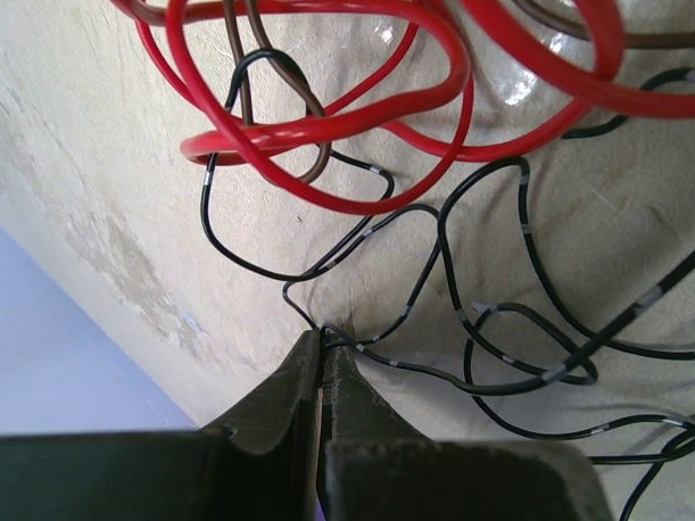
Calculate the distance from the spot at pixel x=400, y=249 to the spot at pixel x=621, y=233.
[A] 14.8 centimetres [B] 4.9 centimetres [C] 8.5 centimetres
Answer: B
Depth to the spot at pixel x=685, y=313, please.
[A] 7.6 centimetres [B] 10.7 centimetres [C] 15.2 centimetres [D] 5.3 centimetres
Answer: A
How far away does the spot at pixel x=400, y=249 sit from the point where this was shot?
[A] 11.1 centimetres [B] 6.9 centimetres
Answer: A
